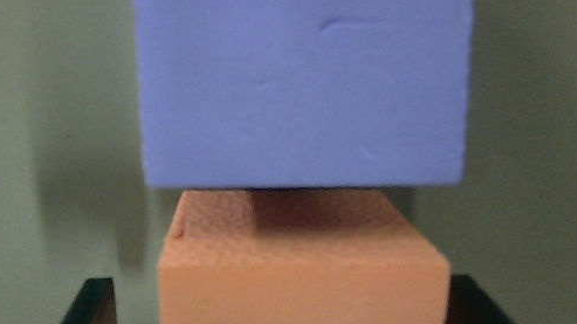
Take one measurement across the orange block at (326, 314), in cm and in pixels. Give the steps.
Actual size ≈ 5.7 cm
Edge pixels: (160, 314), (445, 314)
Size in the image = 445 - 160 = 285 px
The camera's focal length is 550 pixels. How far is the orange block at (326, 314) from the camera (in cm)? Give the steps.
Depth = focal length × actual size / size in the image = 550 × 5.7 / 285 = 11.0 cm
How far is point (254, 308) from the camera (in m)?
0.110
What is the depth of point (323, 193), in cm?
15.0
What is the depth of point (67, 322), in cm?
12.0
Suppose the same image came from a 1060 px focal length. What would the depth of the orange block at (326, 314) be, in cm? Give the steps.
Depth = focal length × actual size / size in the image = 1060 × 5.7 / 285 = 21.2 cm
